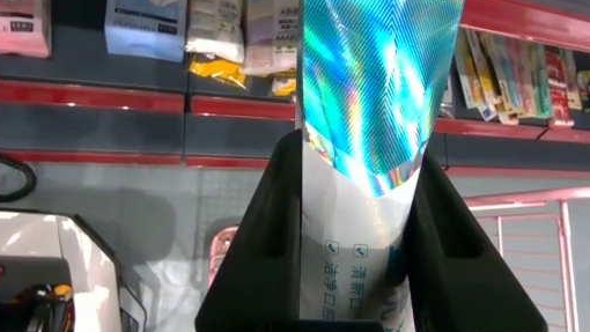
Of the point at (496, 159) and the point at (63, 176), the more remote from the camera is the point at (496, 159).
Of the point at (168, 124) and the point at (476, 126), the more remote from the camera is the point at (168, 124).
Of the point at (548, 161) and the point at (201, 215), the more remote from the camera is the point at (548, 161).
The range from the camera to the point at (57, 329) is 83.1 centimetres.
